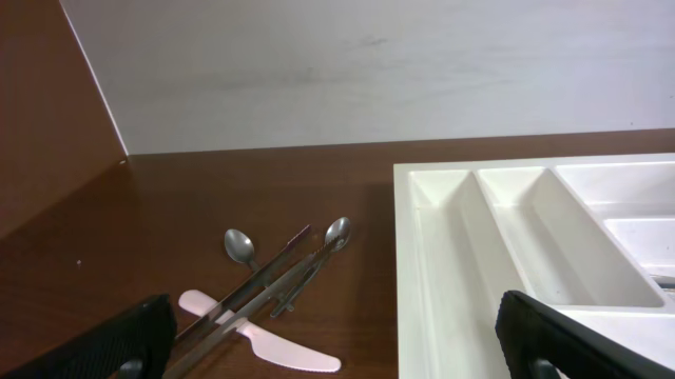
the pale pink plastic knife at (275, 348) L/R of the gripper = Left.
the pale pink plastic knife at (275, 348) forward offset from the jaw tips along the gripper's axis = 11.9 cm.
